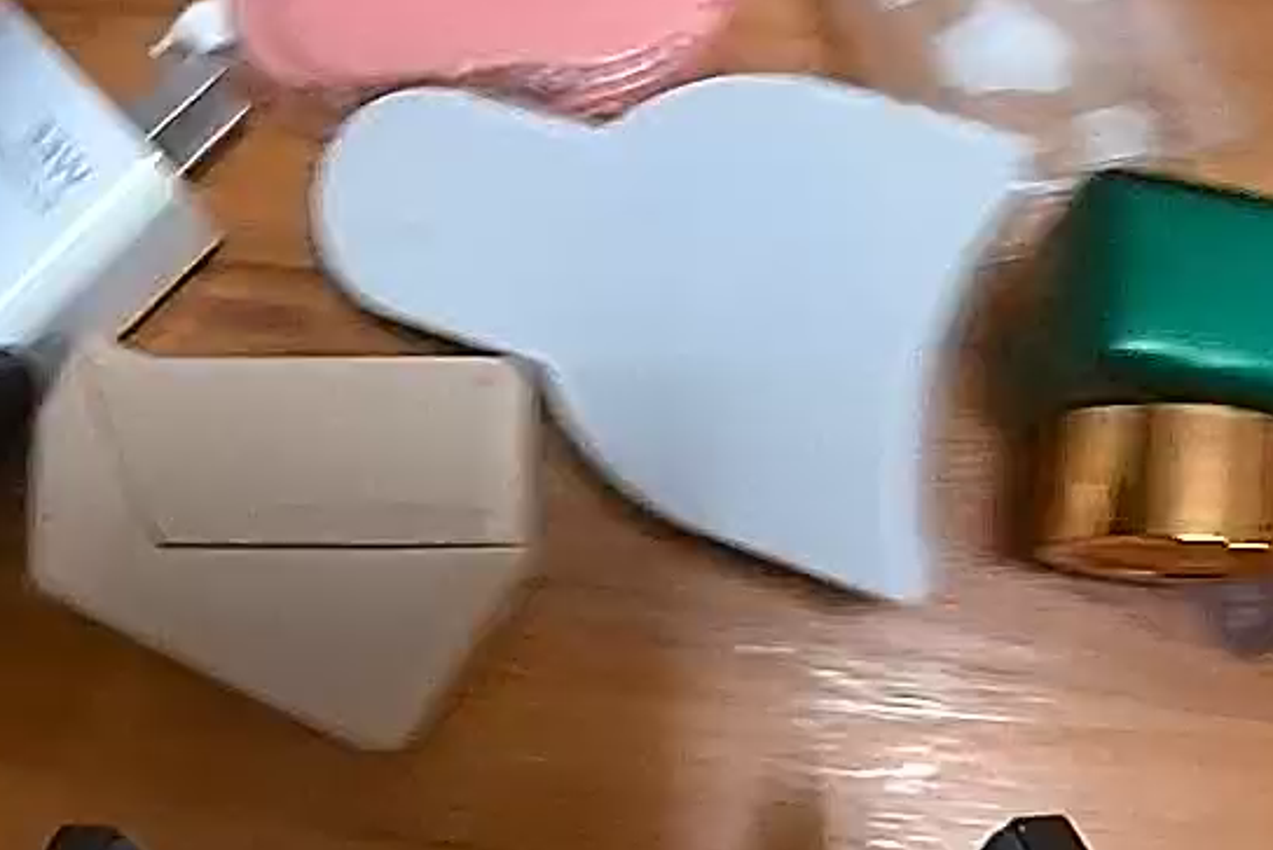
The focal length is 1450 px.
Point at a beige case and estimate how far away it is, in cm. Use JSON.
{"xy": [307, 530], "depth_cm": 15.7}
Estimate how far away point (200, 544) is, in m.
0.157
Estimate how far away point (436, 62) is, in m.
0.177
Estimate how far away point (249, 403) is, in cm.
16.0
